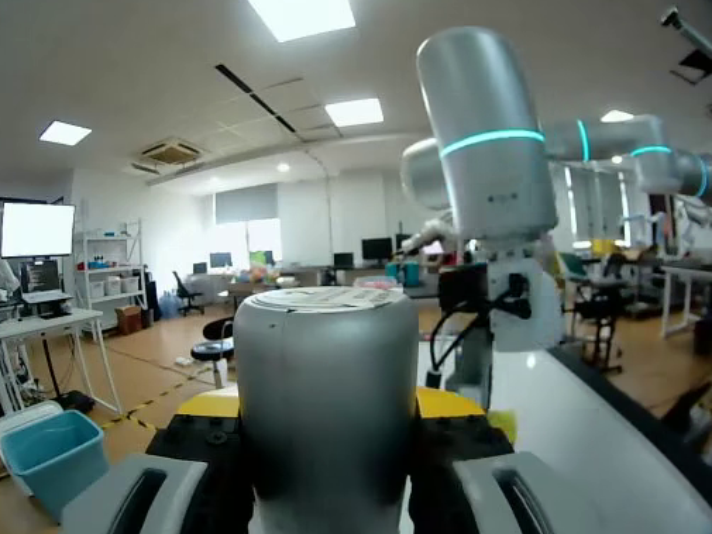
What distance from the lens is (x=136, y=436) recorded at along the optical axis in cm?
120.6

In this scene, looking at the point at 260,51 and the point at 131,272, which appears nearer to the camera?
the point at 260,51

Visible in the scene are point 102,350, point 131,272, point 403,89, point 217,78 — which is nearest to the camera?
point 102,350

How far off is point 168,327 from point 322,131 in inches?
142.94

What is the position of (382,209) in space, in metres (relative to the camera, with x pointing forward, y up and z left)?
(4.895, 0.957, -0.451)

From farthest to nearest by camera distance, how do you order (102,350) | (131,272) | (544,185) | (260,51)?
(131,272) → (260,51) → (102,350) → (544,185)

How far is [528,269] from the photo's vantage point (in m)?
0.20

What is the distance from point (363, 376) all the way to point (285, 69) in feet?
9.22

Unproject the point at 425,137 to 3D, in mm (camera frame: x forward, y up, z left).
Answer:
(3886, 1830, -1003)

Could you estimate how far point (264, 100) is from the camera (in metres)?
2.67

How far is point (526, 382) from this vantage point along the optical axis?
46.9 centimetres

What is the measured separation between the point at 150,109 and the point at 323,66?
1.84m

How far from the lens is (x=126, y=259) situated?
3.89m

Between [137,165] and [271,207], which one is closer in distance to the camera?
[137,165]

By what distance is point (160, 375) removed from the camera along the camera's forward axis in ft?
7.00

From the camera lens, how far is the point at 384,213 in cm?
489.3

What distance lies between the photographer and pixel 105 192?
3.41 metres

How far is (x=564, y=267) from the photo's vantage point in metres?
2.18

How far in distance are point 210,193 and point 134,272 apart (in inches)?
88.73

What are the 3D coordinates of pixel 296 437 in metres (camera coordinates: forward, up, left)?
(0.065, -0.043, 0.014)

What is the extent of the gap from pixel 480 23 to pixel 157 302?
572.7cm

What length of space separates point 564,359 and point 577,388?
14.8 cm

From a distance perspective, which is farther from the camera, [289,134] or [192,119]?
[289,134]
